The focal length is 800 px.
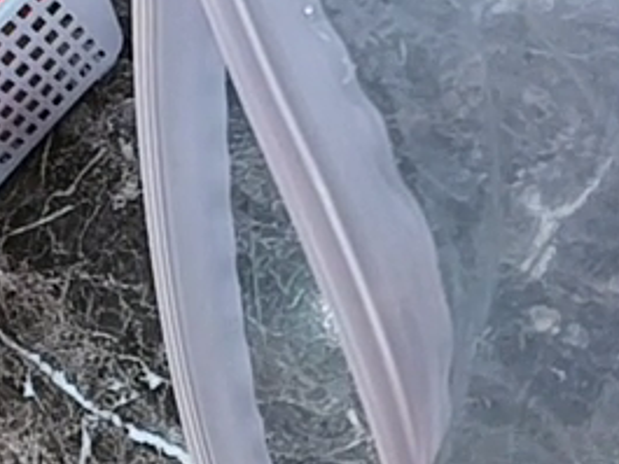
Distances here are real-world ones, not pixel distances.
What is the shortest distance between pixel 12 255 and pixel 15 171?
5.1 centimetres

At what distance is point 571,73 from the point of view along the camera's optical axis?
310 millimetres

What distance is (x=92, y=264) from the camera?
381 millimetres

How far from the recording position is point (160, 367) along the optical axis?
13.67 inches

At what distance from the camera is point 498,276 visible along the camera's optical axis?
0.969 feet

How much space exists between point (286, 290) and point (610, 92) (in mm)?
158

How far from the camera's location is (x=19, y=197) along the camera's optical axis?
1.364ft

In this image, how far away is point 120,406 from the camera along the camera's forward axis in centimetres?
34.7

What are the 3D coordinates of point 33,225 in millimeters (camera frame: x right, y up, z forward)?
(-145, 3, 404)

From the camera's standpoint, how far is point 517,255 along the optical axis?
296 mm

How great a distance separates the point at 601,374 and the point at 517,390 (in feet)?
0.104

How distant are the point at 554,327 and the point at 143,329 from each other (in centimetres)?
18.0

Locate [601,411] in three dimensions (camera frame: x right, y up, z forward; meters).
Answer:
(0.104, -0.066, 0.271)

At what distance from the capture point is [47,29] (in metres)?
0.355

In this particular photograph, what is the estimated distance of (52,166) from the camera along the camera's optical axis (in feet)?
1.363

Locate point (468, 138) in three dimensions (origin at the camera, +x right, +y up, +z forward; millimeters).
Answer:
(63, 37, 311)
